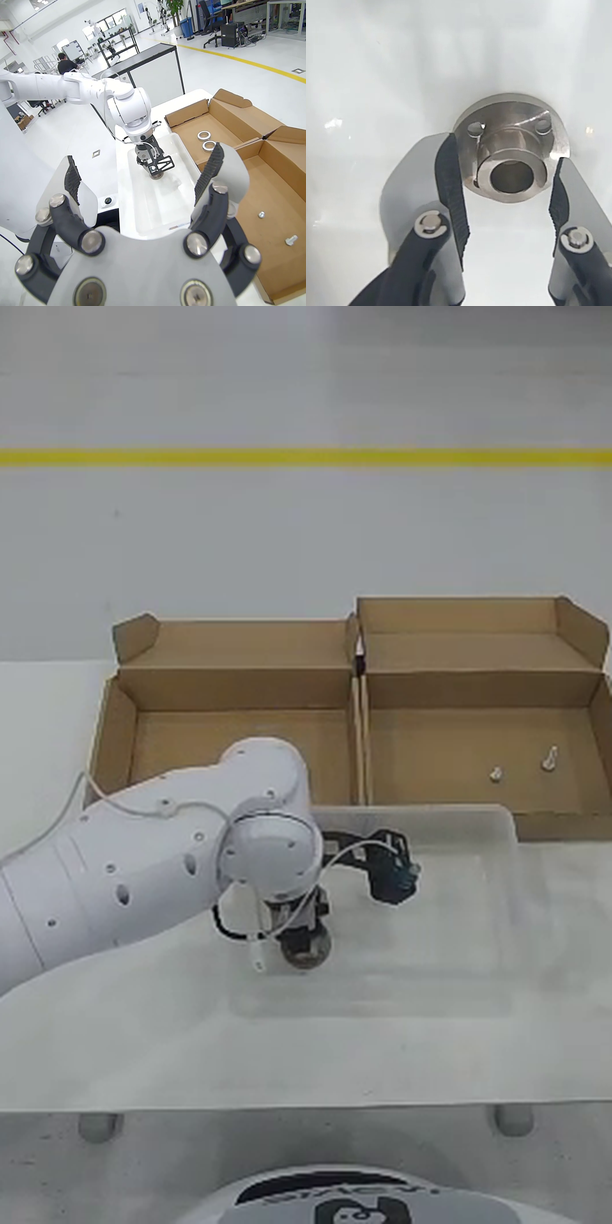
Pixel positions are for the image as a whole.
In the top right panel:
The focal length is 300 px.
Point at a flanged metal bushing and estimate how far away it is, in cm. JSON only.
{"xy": [509, 174], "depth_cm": 13.1}
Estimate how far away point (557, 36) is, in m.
0.117
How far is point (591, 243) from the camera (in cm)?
8.8
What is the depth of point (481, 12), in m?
0.110
